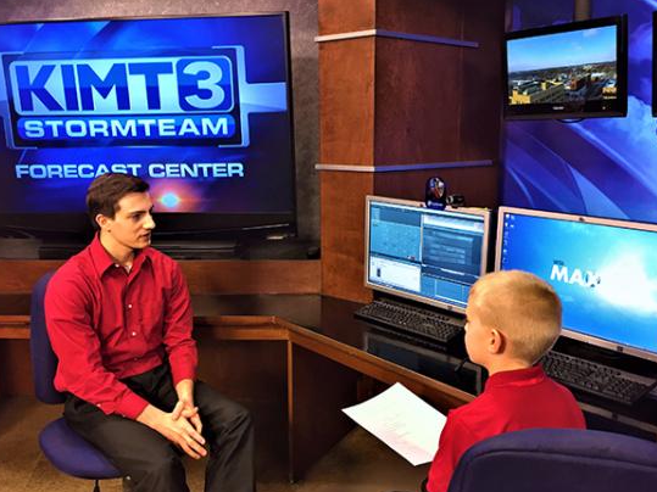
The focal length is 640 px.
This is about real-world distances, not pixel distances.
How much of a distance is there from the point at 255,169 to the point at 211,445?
125 centimetres

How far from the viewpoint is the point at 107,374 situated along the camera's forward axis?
1.91m

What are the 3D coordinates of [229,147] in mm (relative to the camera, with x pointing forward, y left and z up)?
(2812, 432, 429)

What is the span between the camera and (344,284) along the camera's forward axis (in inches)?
104

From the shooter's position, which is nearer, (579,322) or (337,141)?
(579,322)

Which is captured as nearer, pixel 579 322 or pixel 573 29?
pixel 579 322

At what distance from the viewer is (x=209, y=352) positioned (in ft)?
10.4

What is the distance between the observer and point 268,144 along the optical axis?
278cm

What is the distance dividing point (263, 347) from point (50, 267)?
3.42 ft

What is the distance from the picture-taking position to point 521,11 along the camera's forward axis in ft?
9.04

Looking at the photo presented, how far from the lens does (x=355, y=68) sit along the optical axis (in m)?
2.44

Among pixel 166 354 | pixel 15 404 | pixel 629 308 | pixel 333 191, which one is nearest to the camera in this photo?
pixel 629 308

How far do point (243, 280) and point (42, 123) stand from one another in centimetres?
112

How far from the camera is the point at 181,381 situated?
2096mm

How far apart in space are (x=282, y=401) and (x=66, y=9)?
214 centimetres

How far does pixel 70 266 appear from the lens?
197 cm

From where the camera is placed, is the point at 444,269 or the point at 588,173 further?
the point at 588,173

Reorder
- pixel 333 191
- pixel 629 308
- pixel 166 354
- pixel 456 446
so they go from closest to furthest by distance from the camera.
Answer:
pixel 456 446 < pixel 629 308 < pixel 166 354 < pixel 333 191

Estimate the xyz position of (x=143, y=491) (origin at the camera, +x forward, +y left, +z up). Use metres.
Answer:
(1.80, 0.52, -0.69)

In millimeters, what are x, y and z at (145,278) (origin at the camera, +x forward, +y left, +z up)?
(2107, 599, -106)

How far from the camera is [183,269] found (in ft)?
9.27

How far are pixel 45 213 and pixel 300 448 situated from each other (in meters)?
1.55

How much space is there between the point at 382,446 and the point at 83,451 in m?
1.34
